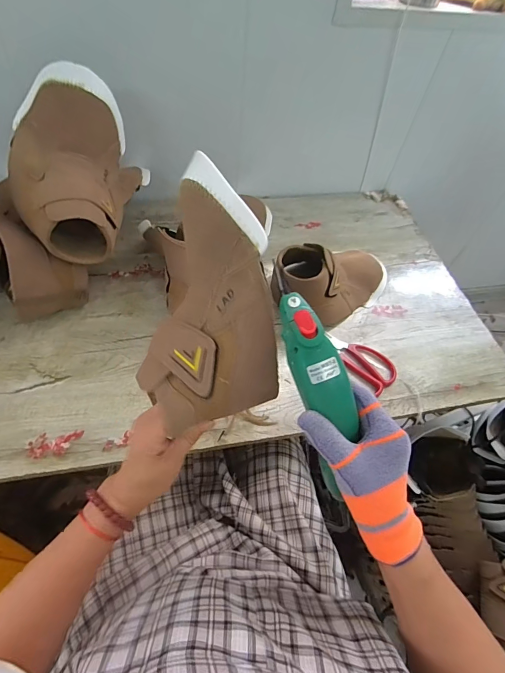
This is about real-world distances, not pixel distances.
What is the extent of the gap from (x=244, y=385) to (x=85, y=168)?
441mm

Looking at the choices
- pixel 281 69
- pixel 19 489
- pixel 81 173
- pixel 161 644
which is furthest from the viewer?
pixel 19 489

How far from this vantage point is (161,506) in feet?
1.754

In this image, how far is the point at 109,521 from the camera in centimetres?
33.2

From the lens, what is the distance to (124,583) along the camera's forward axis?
449 mm

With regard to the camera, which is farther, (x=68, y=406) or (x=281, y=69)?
(x=281, y=69)

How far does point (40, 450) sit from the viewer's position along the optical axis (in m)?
0.502

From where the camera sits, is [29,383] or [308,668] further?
[29,383]

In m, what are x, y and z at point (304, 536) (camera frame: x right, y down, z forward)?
(0.073, 0.281, 0.498)

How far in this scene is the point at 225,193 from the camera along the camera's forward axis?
11.68 inches

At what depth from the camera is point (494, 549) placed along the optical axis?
0.760m

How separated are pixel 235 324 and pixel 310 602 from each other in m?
0.277

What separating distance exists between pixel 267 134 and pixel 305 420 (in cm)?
76.0

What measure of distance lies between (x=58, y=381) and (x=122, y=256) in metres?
0.295

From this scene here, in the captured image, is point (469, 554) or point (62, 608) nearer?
point (62, 608)

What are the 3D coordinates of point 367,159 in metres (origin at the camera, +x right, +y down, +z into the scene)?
(0.288, -0.442, 0.886)

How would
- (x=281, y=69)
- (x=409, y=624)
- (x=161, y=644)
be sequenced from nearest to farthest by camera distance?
(x=161, y=644), (x=409, y=624), (x=281, y=69)

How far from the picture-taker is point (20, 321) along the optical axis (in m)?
0.612

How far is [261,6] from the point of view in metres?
0.652

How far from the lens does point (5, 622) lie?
11.60 inches

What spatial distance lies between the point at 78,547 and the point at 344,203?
2.988ft

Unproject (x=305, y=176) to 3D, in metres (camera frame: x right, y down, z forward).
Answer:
(0.135, -0.409, 0.904)

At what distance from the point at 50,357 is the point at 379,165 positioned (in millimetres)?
871
